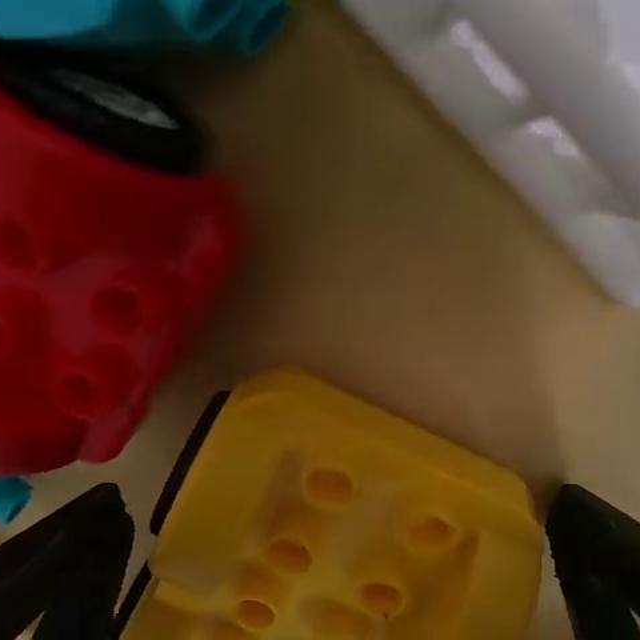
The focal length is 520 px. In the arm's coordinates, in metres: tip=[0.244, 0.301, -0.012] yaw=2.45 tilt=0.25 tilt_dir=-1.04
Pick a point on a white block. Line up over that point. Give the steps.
White block: pixel (502, 100)
Where the gripper would land: (335, 513)
Error right in the image ≈ 0.022 m
Error up in the image ≈ 0.069 m
Image right, in the arm's axes = (cos(yaw), sin(yaw)) = (cos(2.45), sin(2.45)) = (-0.770, 0.638)
Image up, in the arm's axes = (-sin(yaw), cos(yaw)) = (-0.638, -0.770)
Move = error right × image right + error up × image up = 0.022 × (-0.770, 0.638) + 0.069 × (-0.638, -0.770) = (-0.061, -0.039) m
Goal = tip + move = (0.244, 0.301) + (-0.061, -0.039) = (0.183, 0.262) m
Length of the move = √((-0.061)² + (-0.039)²) = 0.072 m
Lined up to begin with (within 0.02 m)? 0.072 ≥ 0.02, so no
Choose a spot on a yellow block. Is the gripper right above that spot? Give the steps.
Yellow block: pixel (335, 487)
Where the gripper would land: (335, 513)
Error right in the image ≈ 0.002 m
Error up in the image ≈ 0.012 m
Image right, in the arm's axes = (cos(yaw), sin(yaw)) = (cos(2.45), sin(2.45)) = (-0.770, 0.638)
Image up, in the arm's axes = (-sin(yaw), cos(yaw)) = (-0.638, -0.770)
Move = error right × image right + error up × image up = 0.002 × (-0.770, 0.638) + 0.012 × (-0.638, -0.770) = (-0.009, -0.008) m
Goal = tip + move = (0.244, 0.301) + (-0.009, -0.008) = (0.235, 0.293) m
Length of the move = √((-0.009)² + (-0.008)²) = 0.012 m
Lined up (within 0.02 m)? 0.012 < 0.02, so yes
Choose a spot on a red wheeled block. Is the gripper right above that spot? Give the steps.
Red wheeled block: pixel (30, 295)
Where the gripper would land: (335, 513)
Error right in the image ≈ -0.045 m
Error up in the image ≈ 0.042 m
Image right, in the arm's axes = (cos(yaw), sin(yaw)) = (cos(2.45), sin(2.45)) = (-0.770, 0.638)
Image up, in the arm's axes = (-sin(yaw), cos(yaw)) = (-0.638, -0.770)
Move = error right × image right + error up × image up = -0.045 × (-0.770, 0.638) + 0.042 × (-0.638, -0.770) = (0.008, -0.061) m
Goal = tip + move = (0.244, 0.301) + (0.008, -0.061) = (0.252, 0.240) m
Length of the move = √(0.008² + (-0.061)²) = 0.062 m
Lined up (within 0.02 m)? 0.062 ≥ 0.02, so no
